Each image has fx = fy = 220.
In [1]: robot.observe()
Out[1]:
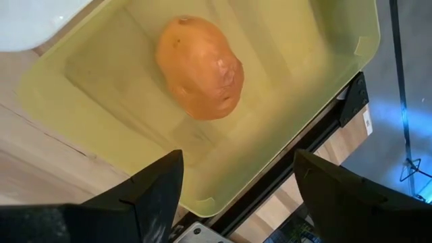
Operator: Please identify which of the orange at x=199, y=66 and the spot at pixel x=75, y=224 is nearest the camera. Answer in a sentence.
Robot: Out of the orange at x=199, y=66 and the spot at pixel x=75, y=224, closest to the camera is the spot at pixel x=75, y=224.
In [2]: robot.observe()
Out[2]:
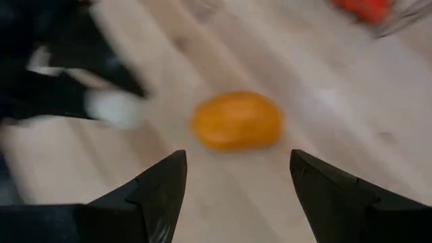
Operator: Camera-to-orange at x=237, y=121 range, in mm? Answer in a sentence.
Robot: The orange at x=237, y=121 lies at roughly 188 millimeters from the camera.
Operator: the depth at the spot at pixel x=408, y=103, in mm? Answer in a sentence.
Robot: In this image, the depth of the spot at pixel x=408, y=103 is roughly 202 millimeters.
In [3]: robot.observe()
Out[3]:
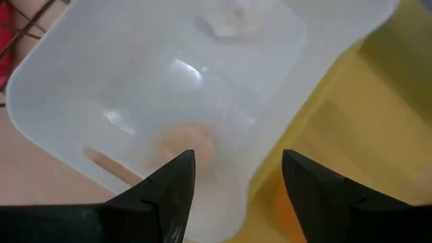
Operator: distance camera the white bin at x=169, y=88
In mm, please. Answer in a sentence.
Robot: The white bin at x=169, y=88 is at a depth of 192 millimeters.
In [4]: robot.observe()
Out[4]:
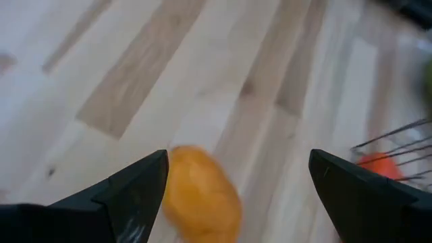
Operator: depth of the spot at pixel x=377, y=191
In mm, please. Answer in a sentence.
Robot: The range from the camera to the spot at pixel x=377, y=191 is 66 millimeters.
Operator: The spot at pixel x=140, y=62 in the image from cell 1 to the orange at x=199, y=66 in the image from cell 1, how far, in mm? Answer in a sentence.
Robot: The orange at x=199, y=66 in the image from cell 1 lies at a distance from the spot at pixel x=140, y=62 in the image from cell 1 of about 67 millimeters.
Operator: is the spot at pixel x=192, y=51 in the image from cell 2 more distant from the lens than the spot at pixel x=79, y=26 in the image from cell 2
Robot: Yes.
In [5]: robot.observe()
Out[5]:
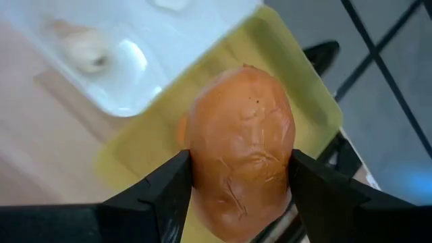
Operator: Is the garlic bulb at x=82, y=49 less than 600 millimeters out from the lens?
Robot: Yes.
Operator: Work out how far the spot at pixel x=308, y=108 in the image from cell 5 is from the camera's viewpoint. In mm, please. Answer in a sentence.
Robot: The z-distance from the camera to the spot at pixel x=308, y=108 in the image from cell 5 is 329 millimeters.
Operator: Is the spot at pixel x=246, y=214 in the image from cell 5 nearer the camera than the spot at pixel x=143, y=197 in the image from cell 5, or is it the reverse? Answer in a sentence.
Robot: Between the spot at pixel x=246, y=214 in the image from cell 5 and the spot at pixel x=143, y=197 in the image from cell 5, the lens is nearest to the spot at pixel x=143, y=197 in the image from cell 5.
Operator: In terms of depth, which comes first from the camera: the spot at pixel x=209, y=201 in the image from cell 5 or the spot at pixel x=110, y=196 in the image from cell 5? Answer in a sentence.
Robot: Of the spot at pixel x=209, y=201 in the image from cell 5 and the spot at pixel x=110, y=196 in the image from cell 5, the camera is closer to the spot at pixel x=209, y=201 in the image from cell 5.
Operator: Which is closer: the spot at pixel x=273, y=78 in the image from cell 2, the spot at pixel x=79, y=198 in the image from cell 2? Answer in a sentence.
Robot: Comparing the spot at pixel x=273, y=78 in the image from cell 2 with the spot at pixel x=79, y=198 in the image from cell 2, the nearer to the camera is the spot at pixel x=273, y=78 in the image from cell 2.
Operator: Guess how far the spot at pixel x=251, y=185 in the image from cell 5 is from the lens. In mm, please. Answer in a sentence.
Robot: The spot at pixel x=251, y=185 in the image from cell 5 appears at a camera distance of 92 millimeters.
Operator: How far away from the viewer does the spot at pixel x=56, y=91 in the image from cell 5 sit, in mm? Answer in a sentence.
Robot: The estimated depth of the spot at pixel x=56, y=91 in the image from cell 5 from the camera is 233 millimeters.
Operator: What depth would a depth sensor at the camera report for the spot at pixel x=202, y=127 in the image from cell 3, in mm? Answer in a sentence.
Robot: Looking through the camera, the spot at pixel x=202, y=127 in the image from cell 3 is about 197 millimeters away.
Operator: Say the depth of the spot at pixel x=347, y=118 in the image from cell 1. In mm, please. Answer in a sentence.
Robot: The spot at pixel x=347, y=118 in the image from cell 1 appears at a camera distance of 322 millimeters.
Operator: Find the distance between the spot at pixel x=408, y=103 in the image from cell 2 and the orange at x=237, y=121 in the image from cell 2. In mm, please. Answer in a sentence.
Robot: Measured point to point, the spot at pixel x=408, y=103 in the image from cell 2 and the orange at x=237, y=121 in the image from cell 2 are 162 millimeters apart.
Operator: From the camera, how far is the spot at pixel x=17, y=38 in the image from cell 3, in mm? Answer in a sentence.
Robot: From where the picture was taken, the spot at pixel x=17, y=38 in the image from cell 3 is about 170 millimeters away.
